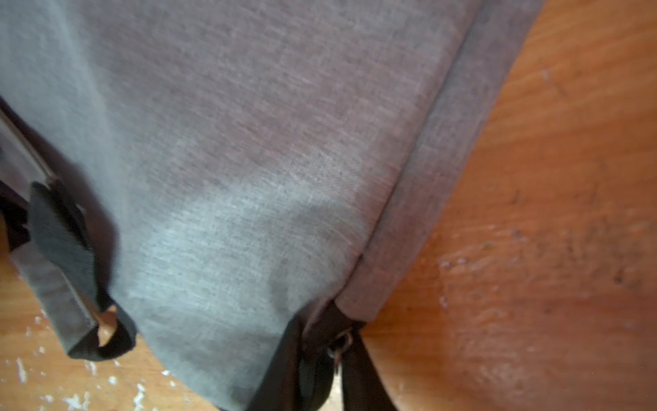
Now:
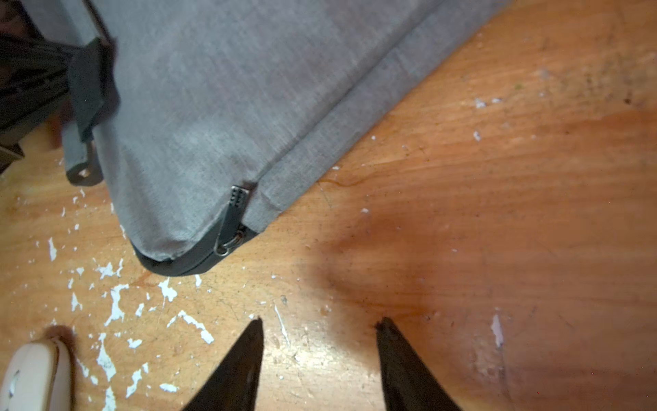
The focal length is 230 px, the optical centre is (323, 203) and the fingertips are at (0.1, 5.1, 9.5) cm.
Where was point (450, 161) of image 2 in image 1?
[416, 328]
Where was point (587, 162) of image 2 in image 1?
[574, 352]
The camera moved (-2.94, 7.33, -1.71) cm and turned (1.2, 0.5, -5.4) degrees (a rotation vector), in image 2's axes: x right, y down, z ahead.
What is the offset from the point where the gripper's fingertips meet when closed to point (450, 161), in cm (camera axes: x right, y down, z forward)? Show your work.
In image 1: (416, 328)
Lens distortion: small
With the camera's turn undone = (416, 328) rotated by (-1.2, -0.5, 5.4) degrees = (402, 342)
Disparity in y = 342 - 161 = 181 px
Pixels from centre = 342 - 203 = 139 px
Depth = (focal length * move down - pixels from centre * move ahead) / disparity = (230 * 7.33 - 139 * (-1.71)) / 181 = (1685.9 - (-237.69)) / 181 = 1923.59 / 181 = 10.6 cm
Right of the camera ≈ 5.8 cm
Down from the camera ≈ -1.8 cm
Offset = (right, down, depth) - fingertips = (5.8, -1.8, 10.6) - (0.1, 5.1, 9.5) = (5.7, -6.9, 1.1) cm
If I closed now, would that point be between the fingertips? no
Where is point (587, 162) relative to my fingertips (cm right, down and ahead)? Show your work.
In image 1: (574, 352)
Lens distortion: small
With the camera's turn undone = (574, 352) rotated by (-1.2, -0.5, 5.4) degrees = (558, 381)
Disparity in y = 381 - 162 = 219 px
Pixels from centre = 381 - 203 = 178 px
Depth = (focal length * move down - pixels from centre * move ahead) / disparity = (230 * 7.33 - 178 * (-1.71)) / 219 = (1685.9 - (-304.38)) / 219 = 1990.28 / 219 = 9.1 cm
Right of the camera = (x - centre x) * depth / focal length = (587 - 323) * 9.1 / 230 = 10.4 cm
Down from the camera = (y - centre y) * depth / focal length = (162 - 203) * 9.1 / 230 = -1.6 cm
Offset = (right, down, depth) - fingertips = (10.4, -1.6, 9.1) - (0.1, 5.1, 9.5) = (10.3, -6.7, -0.4) cm
If I closed now, would that point be between the fingertips? no
